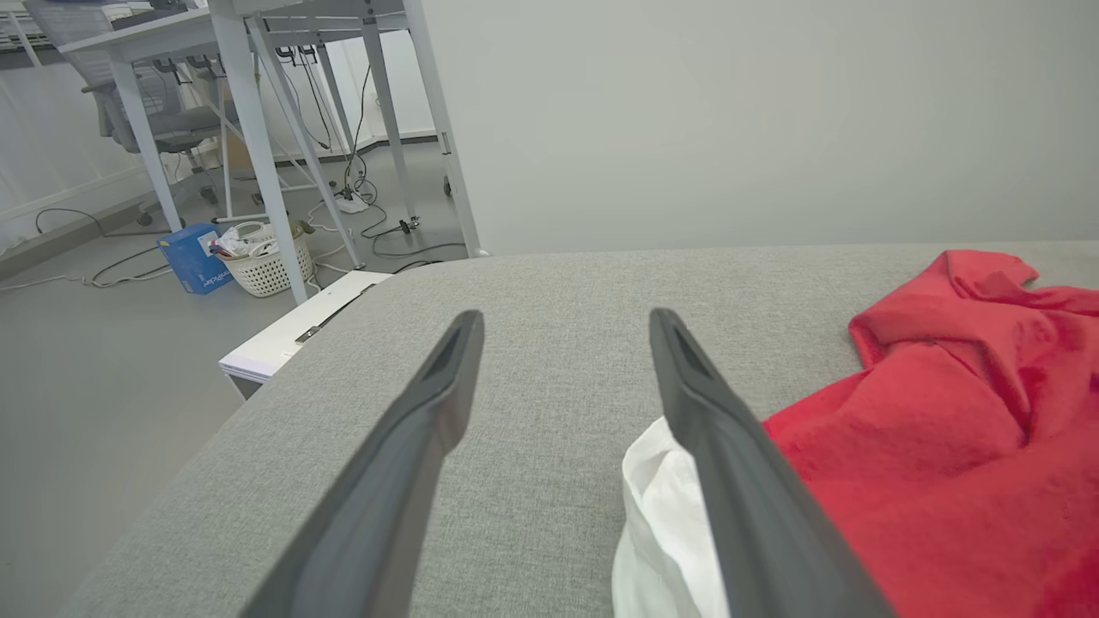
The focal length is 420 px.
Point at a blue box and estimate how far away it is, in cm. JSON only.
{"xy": [196, 264], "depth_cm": 133.0}
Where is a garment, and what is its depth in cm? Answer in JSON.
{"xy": [940, 449], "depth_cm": 18.1}
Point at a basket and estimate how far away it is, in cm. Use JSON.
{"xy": [261, 277], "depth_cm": 125.1}
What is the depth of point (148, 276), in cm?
164.4
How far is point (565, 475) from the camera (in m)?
0.223
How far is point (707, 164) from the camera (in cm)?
59.5
